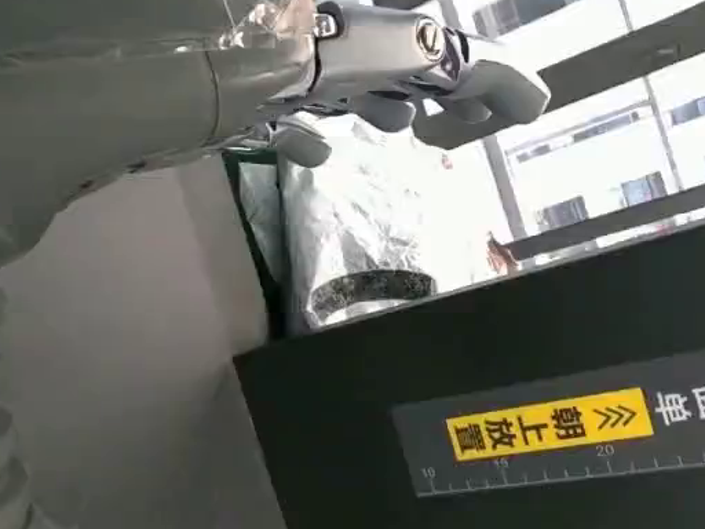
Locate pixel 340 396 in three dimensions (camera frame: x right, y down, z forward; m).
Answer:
(-0.005, 0.067, 0.302)

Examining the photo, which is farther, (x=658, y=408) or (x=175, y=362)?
(x=175, y=362)

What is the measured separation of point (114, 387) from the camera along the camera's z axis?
26.6 cm

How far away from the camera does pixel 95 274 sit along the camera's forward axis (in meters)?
0.27

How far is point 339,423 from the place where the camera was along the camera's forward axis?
0.996 feet

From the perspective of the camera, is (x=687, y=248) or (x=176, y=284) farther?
(x=176, y=284)

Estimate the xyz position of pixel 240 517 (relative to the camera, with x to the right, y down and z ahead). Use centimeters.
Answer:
(-5.7, 13.0, 30.7)

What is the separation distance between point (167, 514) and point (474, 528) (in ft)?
0.46

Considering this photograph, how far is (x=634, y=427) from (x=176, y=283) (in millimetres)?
230

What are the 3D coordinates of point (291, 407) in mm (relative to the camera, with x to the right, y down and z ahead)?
(-32, 76, 318)

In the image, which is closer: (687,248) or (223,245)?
(687,248)

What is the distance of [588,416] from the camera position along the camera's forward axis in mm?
240

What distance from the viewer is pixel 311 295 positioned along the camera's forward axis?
0.37 m

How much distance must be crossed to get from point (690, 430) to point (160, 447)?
22.9 cm

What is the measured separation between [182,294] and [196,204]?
58 mm

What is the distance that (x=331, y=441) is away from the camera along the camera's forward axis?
0.31 meters

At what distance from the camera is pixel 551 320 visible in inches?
9.61

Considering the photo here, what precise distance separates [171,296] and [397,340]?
11.8cm

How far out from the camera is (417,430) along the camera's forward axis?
0.28 meters

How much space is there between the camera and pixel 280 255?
0.41 metres

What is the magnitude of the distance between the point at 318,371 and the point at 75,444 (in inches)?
4.48
